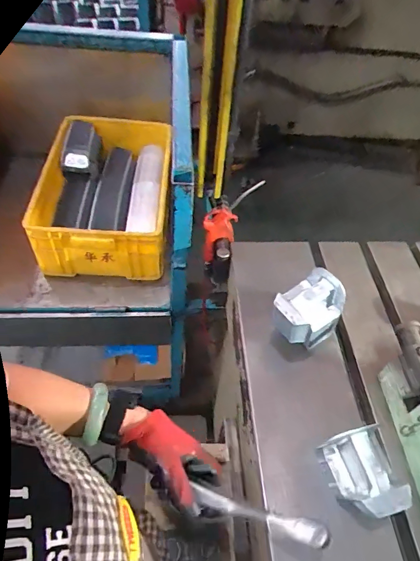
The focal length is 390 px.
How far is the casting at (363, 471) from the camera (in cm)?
50.9
